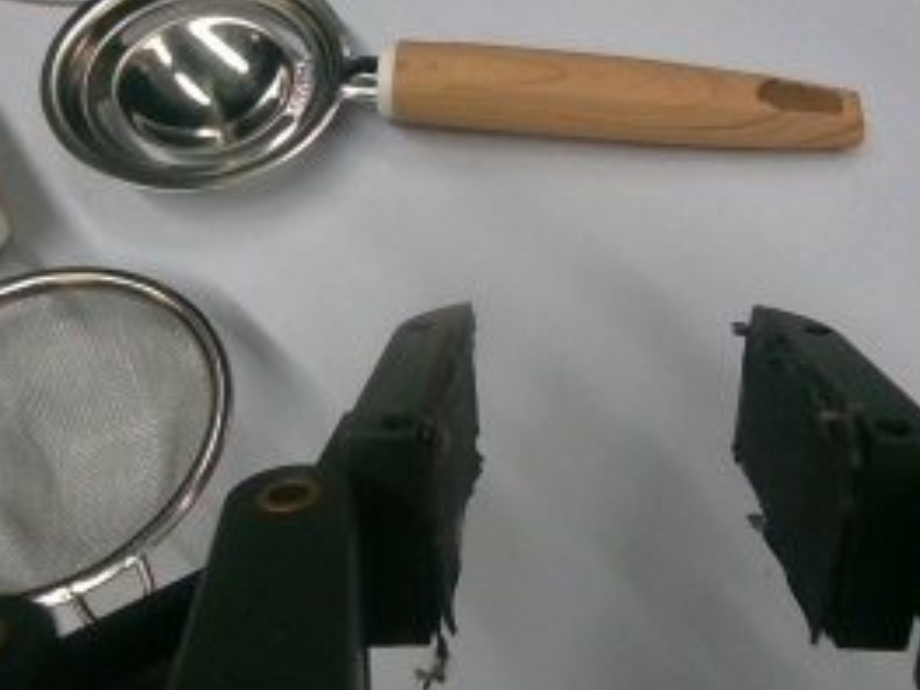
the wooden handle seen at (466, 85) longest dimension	4.7 inches
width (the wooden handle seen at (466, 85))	0.8 inches
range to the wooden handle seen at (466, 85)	7.2 inches
